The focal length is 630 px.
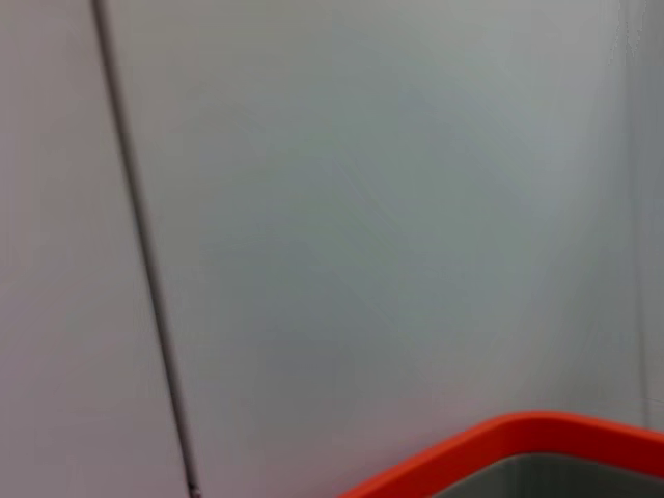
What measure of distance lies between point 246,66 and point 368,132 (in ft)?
0.27

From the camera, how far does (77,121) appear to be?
0.27 m

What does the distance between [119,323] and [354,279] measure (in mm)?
130

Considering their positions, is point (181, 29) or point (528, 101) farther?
point (528, 101)

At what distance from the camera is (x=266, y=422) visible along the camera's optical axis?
332 mm

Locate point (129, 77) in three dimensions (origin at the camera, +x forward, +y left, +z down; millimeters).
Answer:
(267, 82, -74)

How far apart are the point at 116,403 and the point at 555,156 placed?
0.33 metres

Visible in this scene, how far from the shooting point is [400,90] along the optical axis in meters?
0.36

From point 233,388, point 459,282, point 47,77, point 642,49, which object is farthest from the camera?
point 642,49

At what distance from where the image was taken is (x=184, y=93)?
11.26 inches

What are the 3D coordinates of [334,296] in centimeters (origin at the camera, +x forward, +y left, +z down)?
(34.9, -0.5, 2.4)

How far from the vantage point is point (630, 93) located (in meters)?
0.51

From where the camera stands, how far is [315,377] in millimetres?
347

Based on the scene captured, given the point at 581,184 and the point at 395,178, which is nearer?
the point at 395,178

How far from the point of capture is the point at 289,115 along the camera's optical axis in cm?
31.8

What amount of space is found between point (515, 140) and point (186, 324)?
0.822 feet

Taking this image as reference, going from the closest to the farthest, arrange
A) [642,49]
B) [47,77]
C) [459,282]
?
1. [47,77]
2. [459,282]
3. [642,49]

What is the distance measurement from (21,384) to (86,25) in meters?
0.15

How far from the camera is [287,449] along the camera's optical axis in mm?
340

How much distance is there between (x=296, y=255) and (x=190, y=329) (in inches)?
2.65

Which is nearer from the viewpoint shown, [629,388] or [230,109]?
[230,109]

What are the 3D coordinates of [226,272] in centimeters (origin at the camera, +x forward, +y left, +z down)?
(31.2, 4.9, 0.9)

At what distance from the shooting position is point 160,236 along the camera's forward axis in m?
0.29
